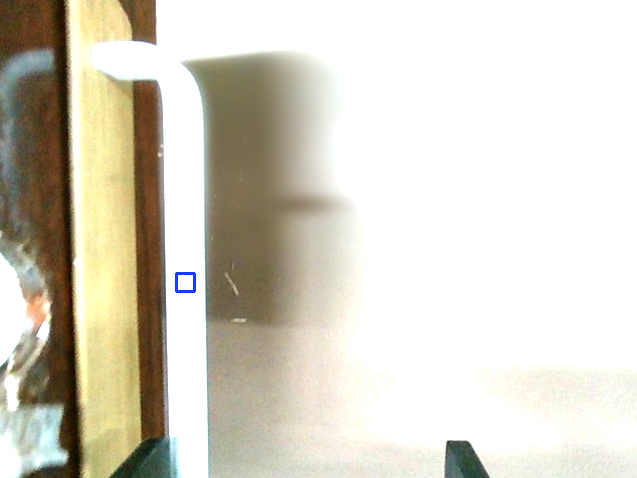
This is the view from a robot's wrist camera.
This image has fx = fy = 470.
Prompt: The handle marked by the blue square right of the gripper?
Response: nope

